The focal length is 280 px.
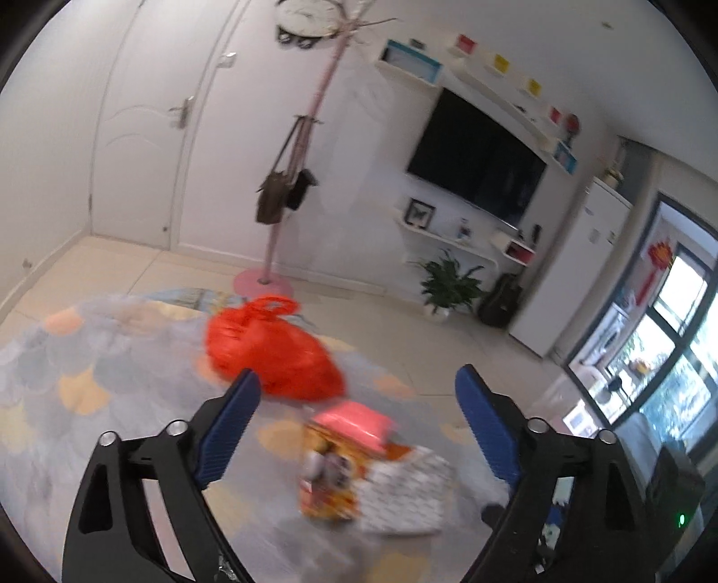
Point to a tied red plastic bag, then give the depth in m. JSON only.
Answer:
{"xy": [269, 344], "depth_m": 0.210}

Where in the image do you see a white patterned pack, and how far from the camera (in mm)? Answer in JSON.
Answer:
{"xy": [403, 489], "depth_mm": 180}

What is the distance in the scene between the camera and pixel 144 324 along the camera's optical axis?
0.22 m

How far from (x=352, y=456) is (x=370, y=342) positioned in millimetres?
1369

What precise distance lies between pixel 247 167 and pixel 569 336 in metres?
3.05

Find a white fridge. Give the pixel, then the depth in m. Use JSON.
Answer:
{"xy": [579, 268], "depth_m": 1.773}

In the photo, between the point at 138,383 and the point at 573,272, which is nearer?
the point at 138,383

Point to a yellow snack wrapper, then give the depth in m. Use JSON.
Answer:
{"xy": [327, 476], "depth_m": 0.181}

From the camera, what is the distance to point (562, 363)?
2200 millimetres

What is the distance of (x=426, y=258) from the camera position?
1.95 m

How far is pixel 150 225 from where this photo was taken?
142.7 cm

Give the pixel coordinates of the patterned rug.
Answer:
(89,358)

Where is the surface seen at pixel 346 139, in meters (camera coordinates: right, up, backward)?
(-0.071, 0.904, -1.409)

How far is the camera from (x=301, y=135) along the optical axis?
1.14 metres

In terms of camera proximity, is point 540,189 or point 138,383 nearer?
point 138,383

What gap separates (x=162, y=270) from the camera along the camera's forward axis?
1.37m

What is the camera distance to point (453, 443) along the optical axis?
0.27 m

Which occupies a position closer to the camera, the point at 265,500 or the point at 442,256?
the point at 265,500

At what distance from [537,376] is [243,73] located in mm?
2977

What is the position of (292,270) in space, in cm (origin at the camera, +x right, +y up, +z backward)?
(-44.1, 17.0, -180.2)

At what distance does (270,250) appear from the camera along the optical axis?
1483 mm

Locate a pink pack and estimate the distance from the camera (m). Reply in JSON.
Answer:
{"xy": [354, 424], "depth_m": 0.208}

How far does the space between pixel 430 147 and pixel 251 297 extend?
1.36 metres
